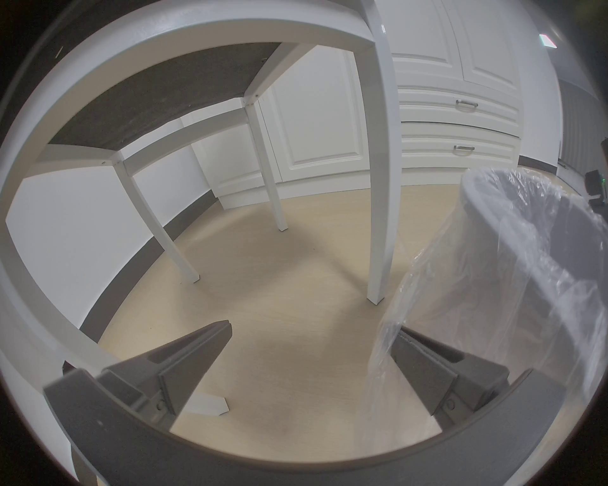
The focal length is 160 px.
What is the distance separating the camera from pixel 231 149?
626 mm

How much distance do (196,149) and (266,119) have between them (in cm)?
38.1

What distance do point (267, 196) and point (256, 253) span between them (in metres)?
0.393

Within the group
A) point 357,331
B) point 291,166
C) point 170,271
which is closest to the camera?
point 357,331

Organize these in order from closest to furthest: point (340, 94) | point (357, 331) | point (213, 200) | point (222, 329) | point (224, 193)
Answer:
point (222, 329), point (357, 331), point (340, 94), point (224, 193), point (213, 200)

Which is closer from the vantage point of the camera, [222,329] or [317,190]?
[222,329]

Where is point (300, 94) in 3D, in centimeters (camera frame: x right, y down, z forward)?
(-1.1, -53.4, 46.0)

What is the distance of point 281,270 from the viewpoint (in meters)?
0.398

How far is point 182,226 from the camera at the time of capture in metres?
0.776

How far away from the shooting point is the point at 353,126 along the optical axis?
508 mm

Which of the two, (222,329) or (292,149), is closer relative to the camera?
(222,329)

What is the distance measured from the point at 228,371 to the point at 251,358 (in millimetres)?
51

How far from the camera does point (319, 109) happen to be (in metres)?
0.489

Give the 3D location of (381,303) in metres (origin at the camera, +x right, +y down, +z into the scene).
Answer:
(0.141, 0.110, 0.272)

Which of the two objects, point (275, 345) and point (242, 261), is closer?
point (275, 345)

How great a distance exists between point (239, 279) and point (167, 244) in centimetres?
21.8

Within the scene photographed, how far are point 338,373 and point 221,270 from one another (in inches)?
15.96

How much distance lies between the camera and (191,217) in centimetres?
84.2

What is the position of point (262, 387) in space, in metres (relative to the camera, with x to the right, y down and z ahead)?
(-0.064, 0.225, 0.200)

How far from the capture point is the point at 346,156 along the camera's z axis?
0.591m

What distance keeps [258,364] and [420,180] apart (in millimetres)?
835

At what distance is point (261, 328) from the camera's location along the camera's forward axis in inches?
11.21

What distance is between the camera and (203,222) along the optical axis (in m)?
0.804
